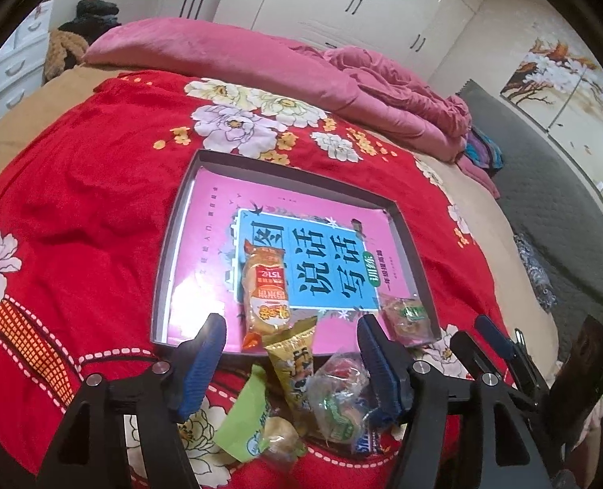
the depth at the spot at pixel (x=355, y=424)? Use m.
0.152 m
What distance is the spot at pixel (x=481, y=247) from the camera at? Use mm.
564 mm
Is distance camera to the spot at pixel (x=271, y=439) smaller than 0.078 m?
no
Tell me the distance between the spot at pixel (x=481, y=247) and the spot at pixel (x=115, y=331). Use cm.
77.7 cm
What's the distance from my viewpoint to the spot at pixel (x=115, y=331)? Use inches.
5.6 in
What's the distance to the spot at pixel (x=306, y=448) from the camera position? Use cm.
15.8 cm
